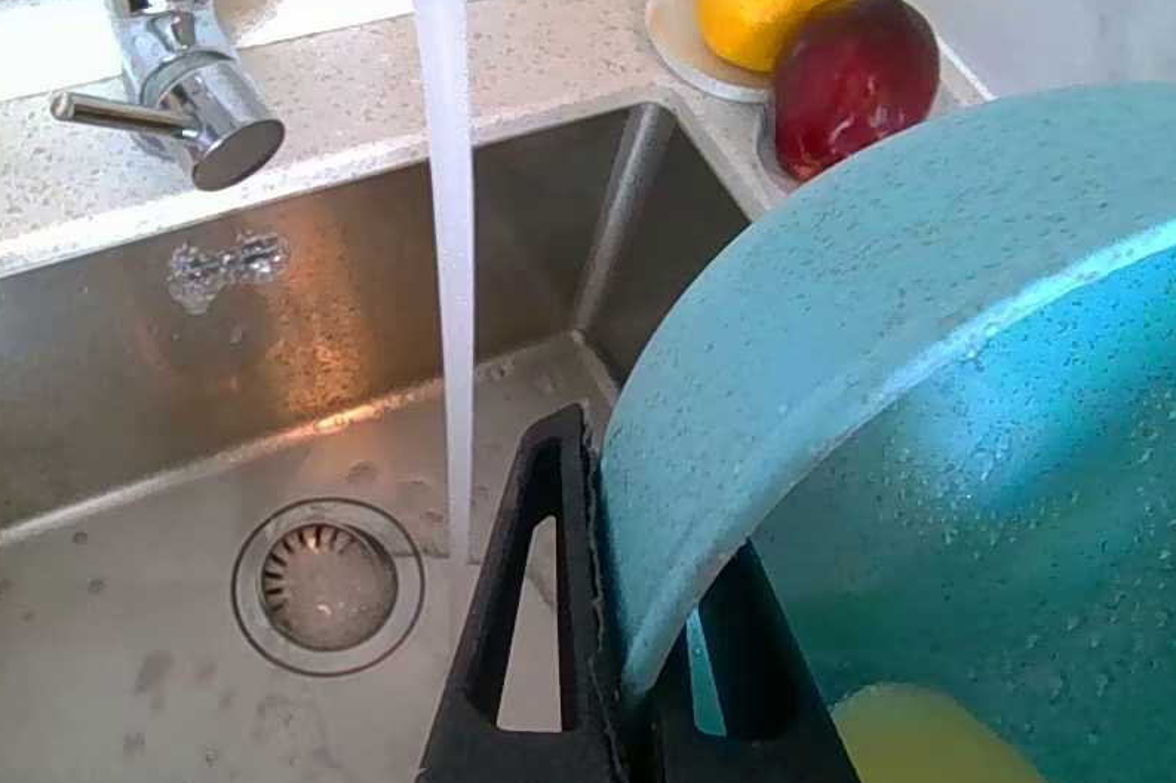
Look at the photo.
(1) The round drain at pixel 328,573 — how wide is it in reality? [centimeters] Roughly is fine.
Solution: 12 cm.
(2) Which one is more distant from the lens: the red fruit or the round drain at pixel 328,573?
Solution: The round drain.
